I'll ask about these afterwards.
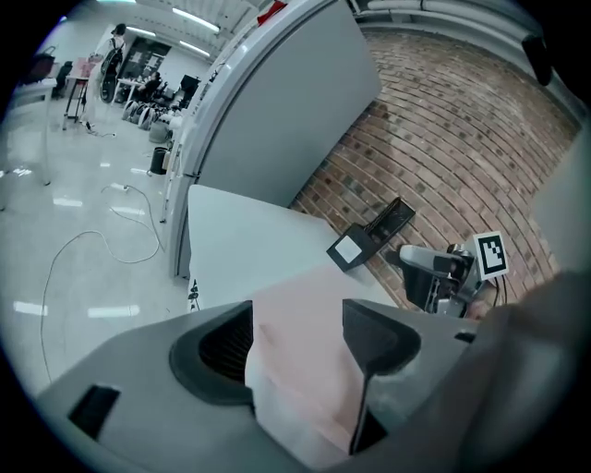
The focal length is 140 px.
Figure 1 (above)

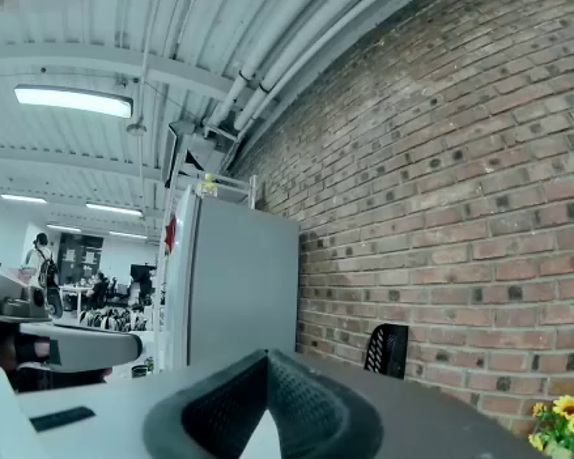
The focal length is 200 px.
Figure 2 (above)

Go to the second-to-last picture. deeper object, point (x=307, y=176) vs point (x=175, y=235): point (x=307, y=176)
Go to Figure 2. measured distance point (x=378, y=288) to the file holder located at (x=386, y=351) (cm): 21.8
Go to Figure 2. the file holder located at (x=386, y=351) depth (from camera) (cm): 55.7
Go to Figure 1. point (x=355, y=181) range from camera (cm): 62.0
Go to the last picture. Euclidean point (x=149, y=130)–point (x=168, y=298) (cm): 222.1
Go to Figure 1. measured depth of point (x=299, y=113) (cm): 41.0
